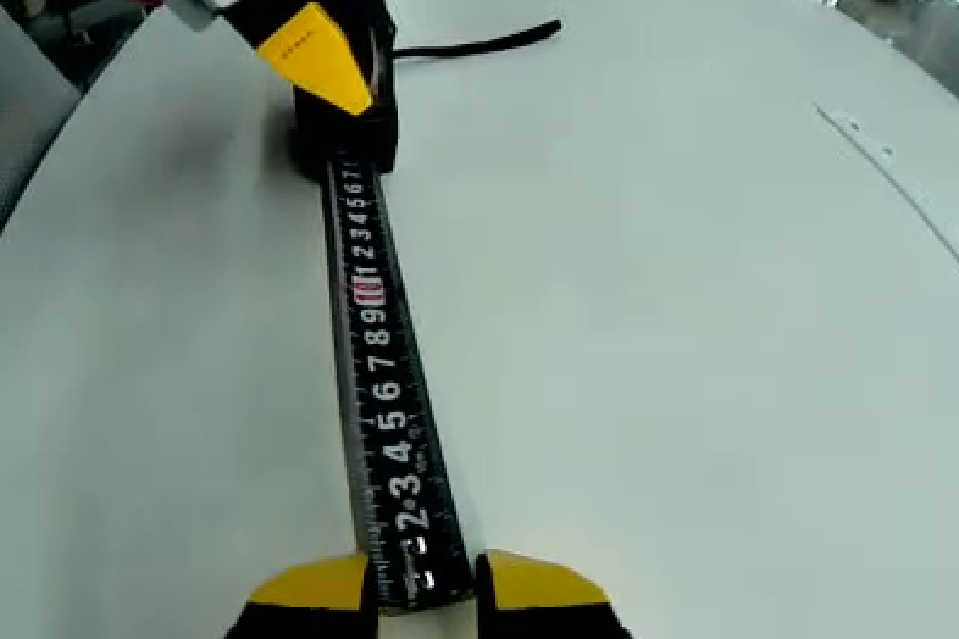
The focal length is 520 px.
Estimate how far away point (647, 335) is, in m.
0.175
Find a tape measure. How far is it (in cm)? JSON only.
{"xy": [403, 501], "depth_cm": 12.0}
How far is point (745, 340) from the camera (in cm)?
17.2
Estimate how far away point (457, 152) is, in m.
0.245
